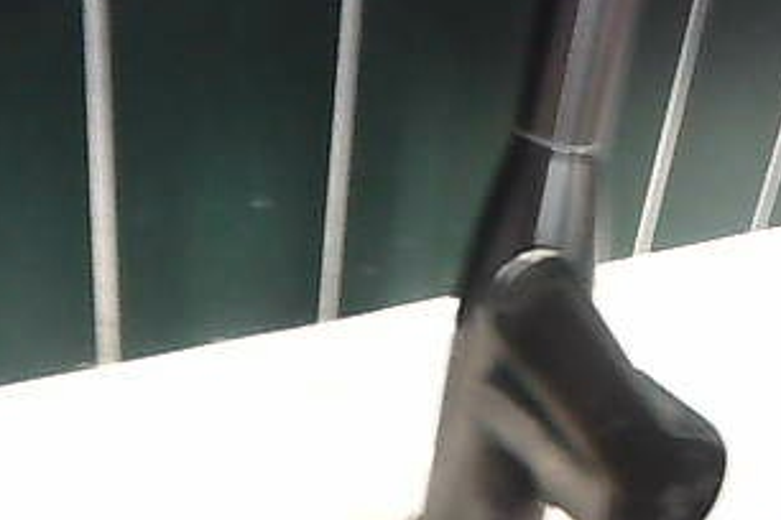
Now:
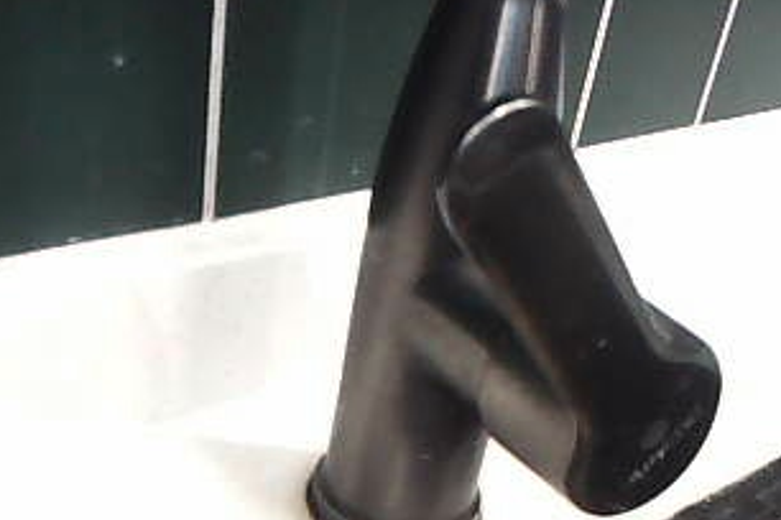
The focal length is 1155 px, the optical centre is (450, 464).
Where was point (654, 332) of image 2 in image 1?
[664, 415]
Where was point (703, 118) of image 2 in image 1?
[764, 224]
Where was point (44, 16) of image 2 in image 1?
[206, 173]
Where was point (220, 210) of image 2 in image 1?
[342, 311]
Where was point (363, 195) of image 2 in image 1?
[454, 300]
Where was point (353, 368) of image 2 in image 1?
[439, 442]
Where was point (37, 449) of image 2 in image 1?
[187, 508]
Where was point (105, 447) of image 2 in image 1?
[241, 507]
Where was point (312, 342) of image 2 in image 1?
[411, 423]
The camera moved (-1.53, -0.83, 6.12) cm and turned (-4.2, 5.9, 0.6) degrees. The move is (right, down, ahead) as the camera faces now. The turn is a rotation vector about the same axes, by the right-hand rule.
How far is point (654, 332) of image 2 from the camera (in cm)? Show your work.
In image 1: (664, 415)
Lens distortion: small
Without the rotation = (664, 415) rotated by (4.2, -5.9, -0.6) degrees = (543, 329)
Disparity in x = 543 - 654 = -111 px
Pixels from centre = 543 - 450 = 93 px
Depth = (focal length * move right - pixels from centre * move ahead) / disparity = (1155 * (-1.53) - 93 * 6.12) / (-111) = (-1767.15 - 569.16) / (-111) = -2336.31 / (-111) = 21.0 cm
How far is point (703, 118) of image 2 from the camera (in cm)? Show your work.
In image 1: (764, 224)
Lens distortion: small
Without the rotation = (764, 224) rotated by (4.2, -5.9, -0.6) degrees = (641, 138)
Disparity in x = 641 - 703 = -62 px
Pixels from centre = 641 - 450 = 191 px
Depth = (focal length * move right - pixels from centre * move ahead) / disparity = (1155 * (-1.53) - 191 * 6.12) / (-62) = (-1767.15 - 1168.92) / (-62) = -2936.07 / (-62) = 47.4 cm
